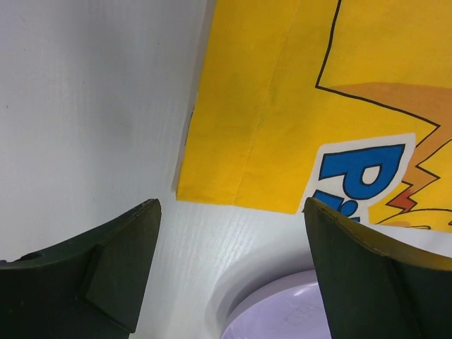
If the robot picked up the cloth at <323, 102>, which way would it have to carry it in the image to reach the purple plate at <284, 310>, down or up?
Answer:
down
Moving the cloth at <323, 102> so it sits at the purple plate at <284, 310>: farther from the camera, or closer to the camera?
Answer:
farther
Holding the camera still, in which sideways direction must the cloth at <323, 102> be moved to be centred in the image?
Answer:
left
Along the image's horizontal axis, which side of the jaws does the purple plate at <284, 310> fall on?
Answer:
right
